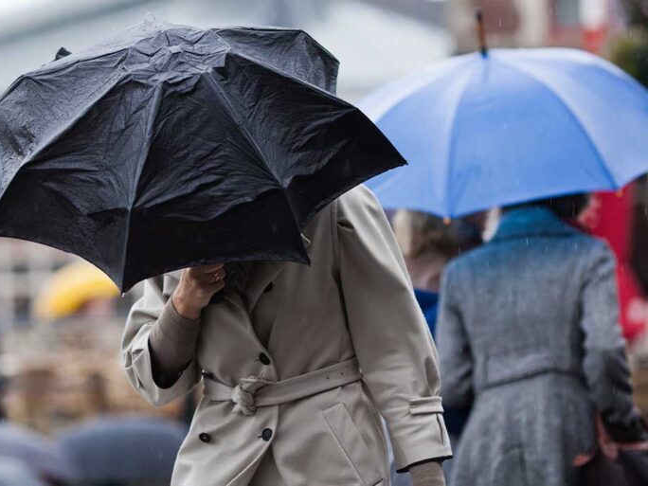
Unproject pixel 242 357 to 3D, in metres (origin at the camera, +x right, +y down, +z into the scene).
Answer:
(-0.17, 0.24, 6.25)

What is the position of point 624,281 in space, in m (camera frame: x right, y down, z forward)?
(1.24, 0.16, 12.23)

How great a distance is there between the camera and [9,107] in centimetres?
608

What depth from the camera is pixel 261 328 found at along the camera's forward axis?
6.30 metres

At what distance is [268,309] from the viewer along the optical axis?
6.27 metres

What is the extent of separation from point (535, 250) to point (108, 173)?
373 centimetres

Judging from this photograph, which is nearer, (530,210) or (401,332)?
(401,332)

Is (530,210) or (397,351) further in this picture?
(530,210)

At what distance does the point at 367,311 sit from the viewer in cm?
627

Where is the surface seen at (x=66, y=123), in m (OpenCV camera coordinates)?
(-0.50, -0.23, 5.80)

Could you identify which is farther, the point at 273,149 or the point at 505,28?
the point at 505,28

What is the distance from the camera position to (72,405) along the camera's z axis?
34.8m

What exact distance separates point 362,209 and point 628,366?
2.51m

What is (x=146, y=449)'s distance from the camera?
1938 centimetres

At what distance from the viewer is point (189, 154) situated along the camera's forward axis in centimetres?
565

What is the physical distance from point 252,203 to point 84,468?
45.2 feet

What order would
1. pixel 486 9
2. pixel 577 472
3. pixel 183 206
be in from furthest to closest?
pixel 486 9
pixel 577 472
pixel 183 206

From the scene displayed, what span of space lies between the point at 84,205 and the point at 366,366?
833 millimetres

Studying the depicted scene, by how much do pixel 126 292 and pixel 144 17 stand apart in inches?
42.4

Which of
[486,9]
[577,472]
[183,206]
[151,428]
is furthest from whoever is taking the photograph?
[486,9]

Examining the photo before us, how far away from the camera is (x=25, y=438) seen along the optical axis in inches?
691

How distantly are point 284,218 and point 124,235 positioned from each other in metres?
0.31

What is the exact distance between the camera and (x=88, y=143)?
19.0 ft
